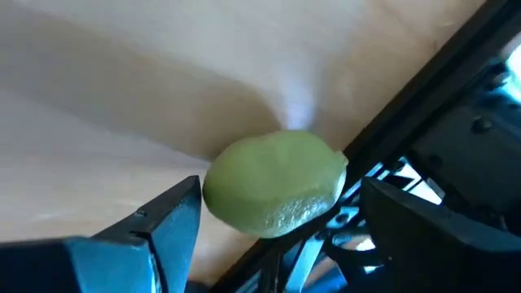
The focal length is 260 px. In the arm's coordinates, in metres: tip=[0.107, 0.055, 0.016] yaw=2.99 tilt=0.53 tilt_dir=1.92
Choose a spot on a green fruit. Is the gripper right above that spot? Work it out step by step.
Green fruit: pixel (275, 182)
Going straight down, the gripper lands at: (286, 192)
Offset right in the picture ≈ -0.004 m
Offset up in the picture ≈ 0.004 m
Picture right, in the arm's axes = (cos(yaw), sin(yaw)) = (cos(2.99), sin(2.99)) = (-0.989, 0.151)
Picture up, in the arm's axes = (-sin(yaw), cos(yaw)) = (-0.151, -0.989)
Move = offset right × picture right + offset up × picture up = -0.004 × (-0.989, 0.151) + 0.004 × (-0.151, -0.989) = (0.003, -0.005) m
Target = tip + move = (0.107, 0.055) + (0.003, -0.005) = (0.110, 0.050) m
Distance to move = √(0.003² + (-0.005)²) = 0.006 m
Lined up (within 0.02 m)? 0.006 < 0.02, so yes
